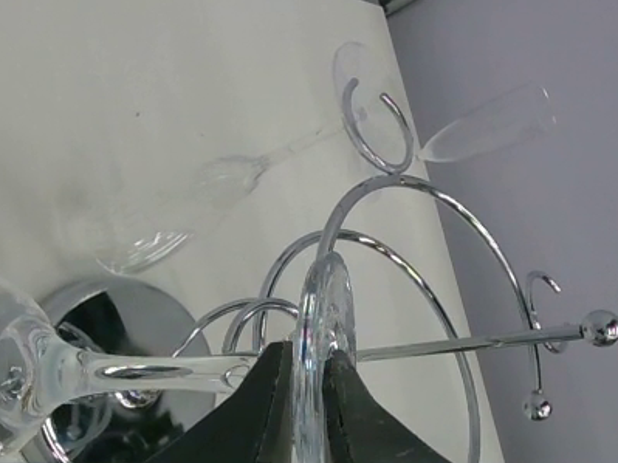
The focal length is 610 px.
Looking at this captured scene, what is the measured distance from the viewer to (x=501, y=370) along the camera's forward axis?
83.6 cm

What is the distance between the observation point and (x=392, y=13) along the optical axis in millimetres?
888

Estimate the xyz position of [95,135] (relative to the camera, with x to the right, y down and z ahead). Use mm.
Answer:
(-154, -68, 440)

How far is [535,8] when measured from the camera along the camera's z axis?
2.537ft

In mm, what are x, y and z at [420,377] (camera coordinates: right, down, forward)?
(127, 166, 678)

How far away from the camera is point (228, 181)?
52.9 centimetres

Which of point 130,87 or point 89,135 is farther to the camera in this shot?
point 130,87

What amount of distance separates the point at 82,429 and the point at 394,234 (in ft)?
1.450

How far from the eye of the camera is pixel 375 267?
66.6 cm

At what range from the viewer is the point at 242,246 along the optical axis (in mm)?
522

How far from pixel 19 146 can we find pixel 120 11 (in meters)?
0.156

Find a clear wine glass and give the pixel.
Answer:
(33, 369)

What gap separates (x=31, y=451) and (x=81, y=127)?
0.726 feet

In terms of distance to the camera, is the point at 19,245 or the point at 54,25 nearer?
the point at 19,245

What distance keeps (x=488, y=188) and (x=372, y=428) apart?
778mm

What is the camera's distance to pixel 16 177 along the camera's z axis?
387 millimetres

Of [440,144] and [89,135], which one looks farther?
[440,144]

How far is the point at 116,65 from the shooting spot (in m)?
0.472
